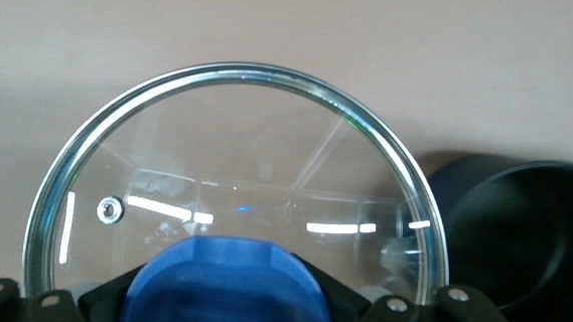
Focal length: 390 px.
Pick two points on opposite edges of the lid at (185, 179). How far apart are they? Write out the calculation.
Physical size ≈ 16.5 cm
Endpoints: (45, 177), (426, 184)
Size in the image = √((426 − 45)² + (184 − 177)²) = 381 px
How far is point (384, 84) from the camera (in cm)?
36.1
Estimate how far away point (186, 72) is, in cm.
17.1
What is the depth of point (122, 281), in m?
0.118
